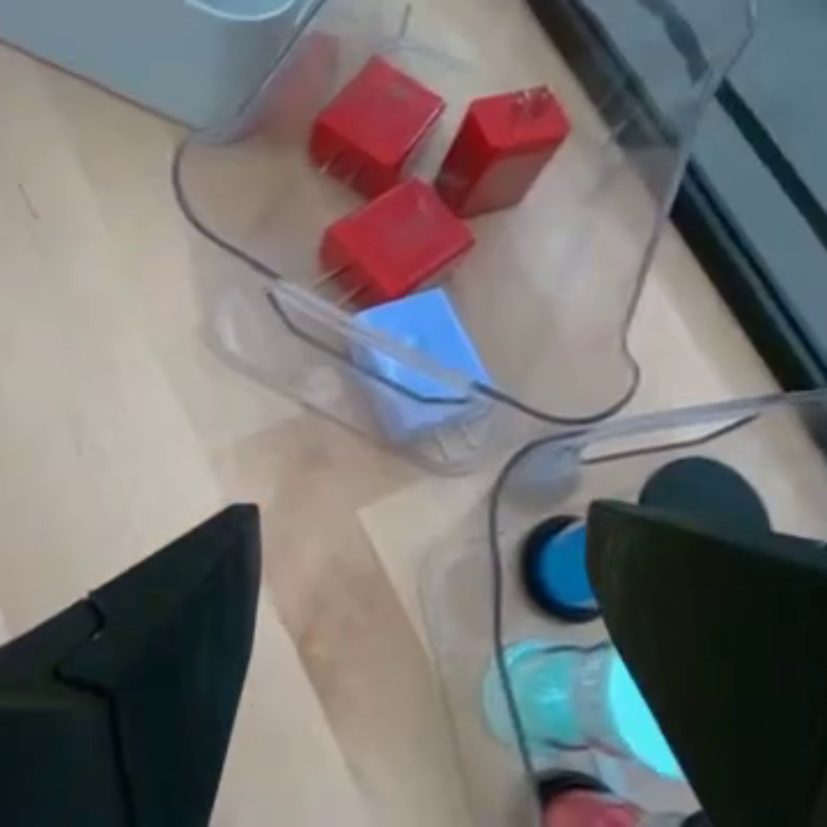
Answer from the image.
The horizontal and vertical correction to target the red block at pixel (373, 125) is 1 cm left and 6 cm up.
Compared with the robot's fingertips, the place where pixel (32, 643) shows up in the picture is lower.
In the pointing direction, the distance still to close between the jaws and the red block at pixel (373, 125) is 28 cm.
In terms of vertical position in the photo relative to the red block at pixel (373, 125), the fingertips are further down.
